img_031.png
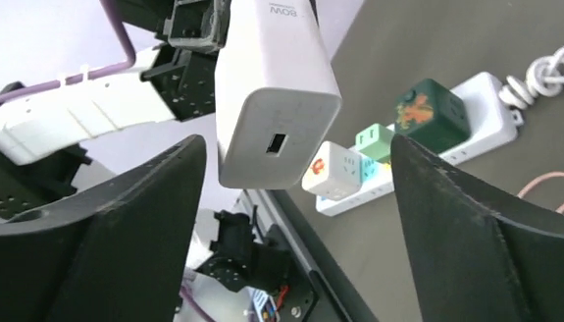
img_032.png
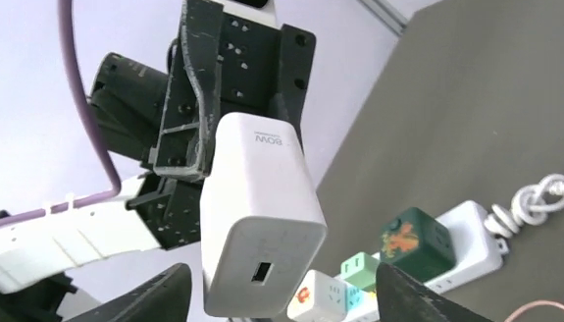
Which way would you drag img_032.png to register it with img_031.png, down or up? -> Up.
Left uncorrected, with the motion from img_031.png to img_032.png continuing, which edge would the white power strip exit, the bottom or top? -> Bottom.
